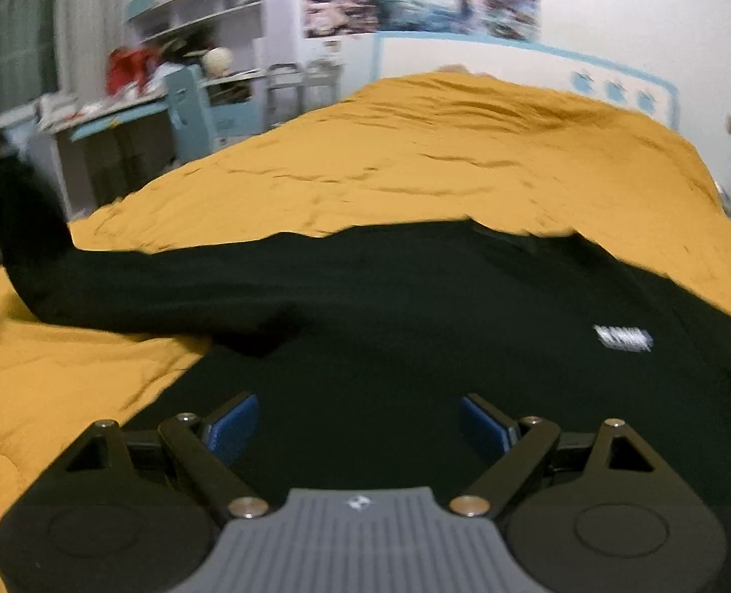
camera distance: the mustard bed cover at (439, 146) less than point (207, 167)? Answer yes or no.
no
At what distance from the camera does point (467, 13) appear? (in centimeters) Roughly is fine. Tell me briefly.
149 centimeters or so.
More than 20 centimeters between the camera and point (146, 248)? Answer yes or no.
yes
